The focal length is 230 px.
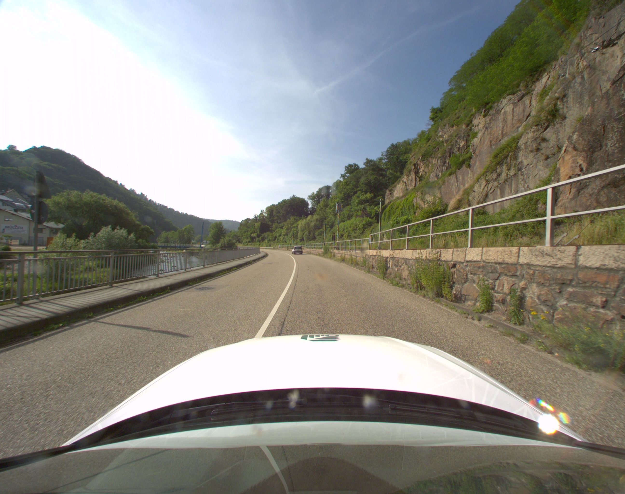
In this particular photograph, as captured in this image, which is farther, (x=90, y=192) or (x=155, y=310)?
(x=90, y=192)

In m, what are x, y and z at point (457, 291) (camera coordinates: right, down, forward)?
(3.61, 1.16, 6.01)

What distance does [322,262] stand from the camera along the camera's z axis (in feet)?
73.5

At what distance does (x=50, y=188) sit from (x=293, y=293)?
6882 millimetres

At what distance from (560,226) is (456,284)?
38.6 feet

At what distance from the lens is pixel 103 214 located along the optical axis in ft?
183

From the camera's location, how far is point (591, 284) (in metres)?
3.19

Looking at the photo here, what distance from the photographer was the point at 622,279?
9.51 feet

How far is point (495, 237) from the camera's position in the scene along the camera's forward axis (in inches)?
572

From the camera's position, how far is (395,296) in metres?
6.97

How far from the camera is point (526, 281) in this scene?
4.14m

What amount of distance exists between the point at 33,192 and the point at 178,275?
604cm

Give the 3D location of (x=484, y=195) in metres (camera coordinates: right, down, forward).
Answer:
(14.02, -4.14, 19.54)

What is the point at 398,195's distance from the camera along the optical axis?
55.4 meters

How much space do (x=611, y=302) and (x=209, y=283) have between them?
11167mm

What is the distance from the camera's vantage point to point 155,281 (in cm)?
939

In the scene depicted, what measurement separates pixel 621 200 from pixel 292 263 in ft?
64.6

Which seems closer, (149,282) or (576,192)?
(149,282)

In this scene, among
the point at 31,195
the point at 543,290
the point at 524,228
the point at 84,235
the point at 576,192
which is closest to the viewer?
the point at 543,290

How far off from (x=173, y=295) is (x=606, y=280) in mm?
9858

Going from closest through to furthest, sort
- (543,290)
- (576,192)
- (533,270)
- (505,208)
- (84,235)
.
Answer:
(543,290) → (533,270) → (576,192) → (505,208) → (84,235)

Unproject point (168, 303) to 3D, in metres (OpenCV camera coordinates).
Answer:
(-4.27, 1.63, 6.71)

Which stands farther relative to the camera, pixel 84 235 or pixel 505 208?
pixel 84 235
